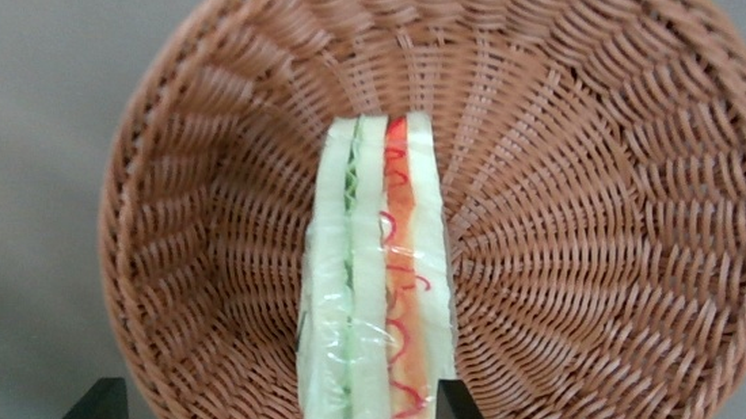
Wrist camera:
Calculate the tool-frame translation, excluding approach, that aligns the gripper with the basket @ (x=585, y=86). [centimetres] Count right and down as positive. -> [13.4, -9.9]
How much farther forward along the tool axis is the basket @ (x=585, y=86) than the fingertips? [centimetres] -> 9.8
